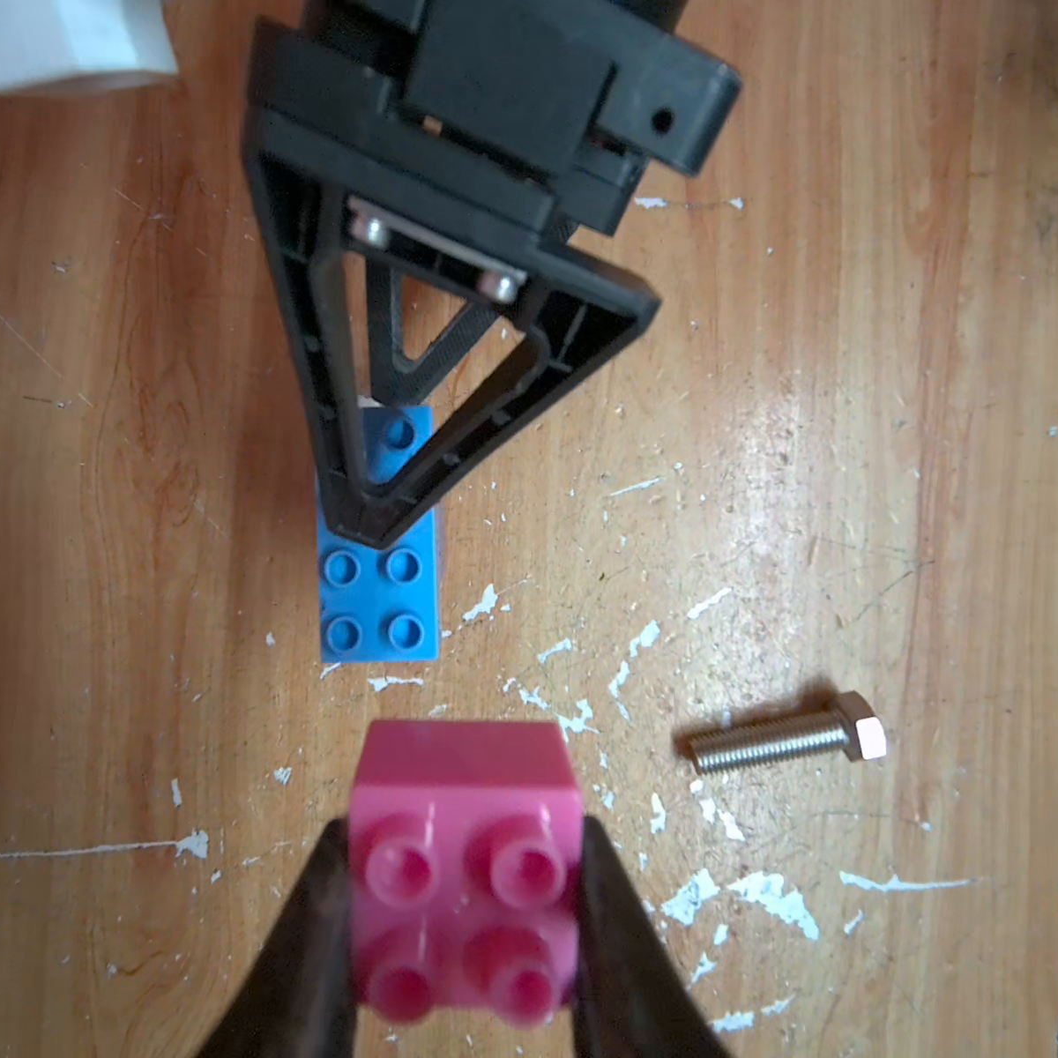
Question: need width of the pink brick
Answer in cm.
Answer: It measures about 2.8 cm.

Question: How far does the grey metal bolt at x=847, y=729 sit from the pink brick at x=465, y=795 in cm?
Answer: Just about 20.3 cm.

Question: Which one's nearer, the grey metal bolt at x=847, y=729 or the pink brick?
Answer: That would be the pink brick.

